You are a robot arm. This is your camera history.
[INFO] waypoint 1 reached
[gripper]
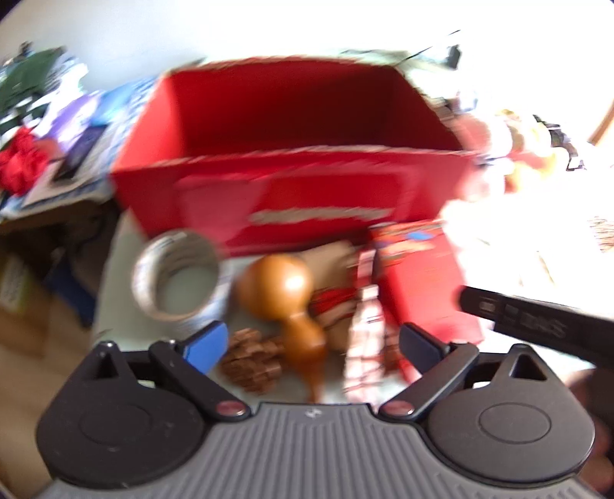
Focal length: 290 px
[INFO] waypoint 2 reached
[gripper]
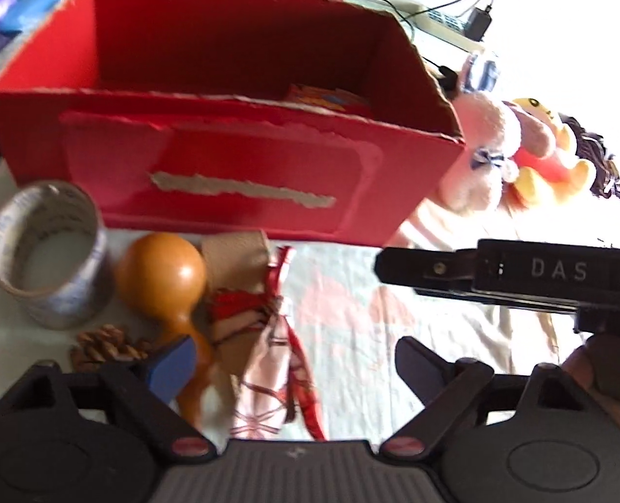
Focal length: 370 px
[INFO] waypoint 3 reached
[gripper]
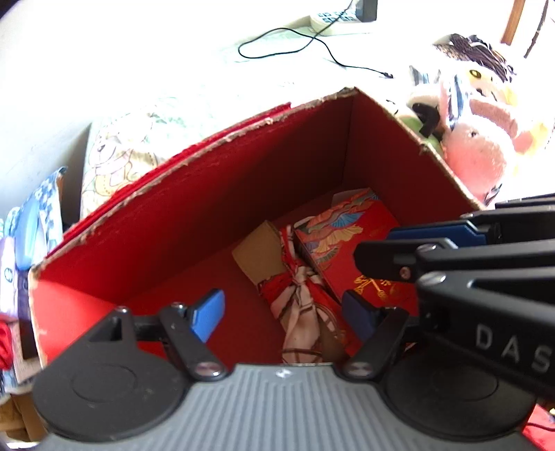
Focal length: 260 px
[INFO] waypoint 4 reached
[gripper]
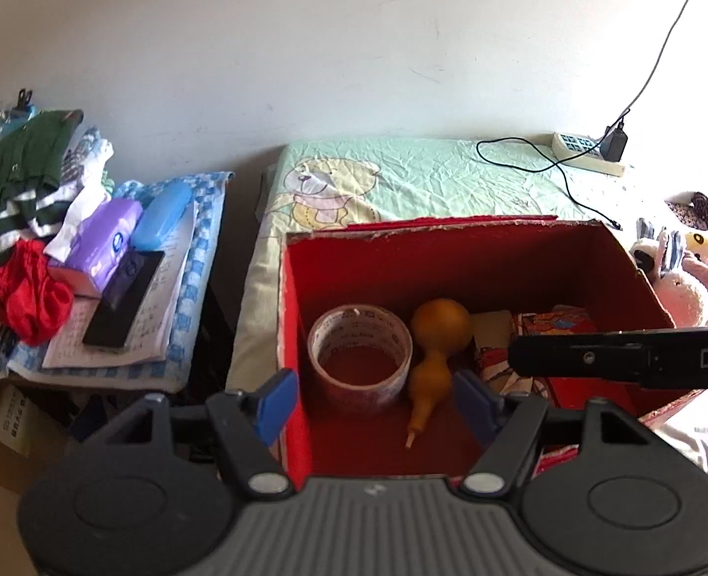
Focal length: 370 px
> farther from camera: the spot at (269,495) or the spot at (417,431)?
The spot at (417,431)
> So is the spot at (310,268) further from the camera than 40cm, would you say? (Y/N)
N
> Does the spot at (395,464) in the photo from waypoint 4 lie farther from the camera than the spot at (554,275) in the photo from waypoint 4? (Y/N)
N
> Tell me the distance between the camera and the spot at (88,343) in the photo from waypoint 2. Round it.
Approximately 19cm
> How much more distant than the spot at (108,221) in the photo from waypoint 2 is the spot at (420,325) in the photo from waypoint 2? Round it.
Approximately 4cm
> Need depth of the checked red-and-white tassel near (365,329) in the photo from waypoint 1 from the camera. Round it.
Approximately 21cm
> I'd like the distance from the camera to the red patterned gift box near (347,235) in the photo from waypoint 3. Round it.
Approximately 22cm
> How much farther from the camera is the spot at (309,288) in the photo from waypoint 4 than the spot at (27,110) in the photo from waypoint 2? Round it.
15cm
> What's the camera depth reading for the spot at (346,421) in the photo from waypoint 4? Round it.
Approximately 29cm
